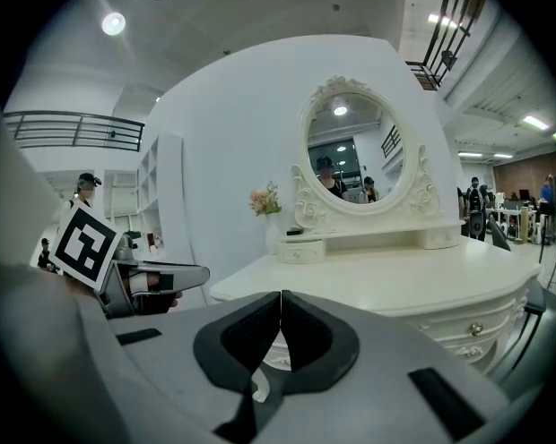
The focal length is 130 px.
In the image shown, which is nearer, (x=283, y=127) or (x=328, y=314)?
(x=328, y=314)

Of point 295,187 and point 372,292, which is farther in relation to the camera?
point 295,187

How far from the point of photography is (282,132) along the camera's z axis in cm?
65.6

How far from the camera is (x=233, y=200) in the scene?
0.848 metres

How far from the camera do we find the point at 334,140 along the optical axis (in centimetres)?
55.4

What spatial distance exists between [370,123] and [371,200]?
369 millimetres

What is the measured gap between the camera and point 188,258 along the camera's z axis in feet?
3.638

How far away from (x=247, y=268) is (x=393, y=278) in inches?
18.50

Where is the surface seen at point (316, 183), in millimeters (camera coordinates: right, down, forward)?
(167, -172, 570)

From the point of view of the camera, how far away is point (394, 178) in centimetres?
46.2

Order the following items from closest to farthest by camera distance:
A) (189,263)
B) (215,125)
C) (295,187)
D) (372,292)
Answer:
(372,292), (295,187), (215,125), (189,263)

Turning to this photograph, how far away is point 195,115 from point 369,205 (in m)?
1.570

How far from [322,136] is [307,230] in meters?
0.462

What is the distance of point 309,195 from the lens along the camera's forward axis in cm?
59.6

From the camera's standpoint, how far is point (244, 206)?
2.680 ft

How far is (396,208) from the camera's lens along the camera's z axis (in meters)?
0.442

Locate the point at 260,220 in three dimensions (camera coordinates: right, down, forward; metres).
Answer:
(-0.101, -0.008, 0.777)

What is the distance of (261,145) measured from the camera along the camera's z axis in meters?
0.720

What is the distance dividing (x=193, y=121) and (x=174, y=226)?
39.17 inches

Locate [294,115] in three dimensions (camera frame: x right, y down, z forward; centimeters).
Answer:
(8.6, -57.0, 61.6)

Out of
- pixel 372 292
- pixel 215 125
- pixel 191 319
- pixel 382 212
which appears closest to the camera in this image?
pixel 191 319

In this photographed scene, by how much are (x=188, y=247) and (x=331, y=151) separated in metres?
1.337

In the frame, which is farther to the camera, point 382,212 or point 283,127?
point 283,127
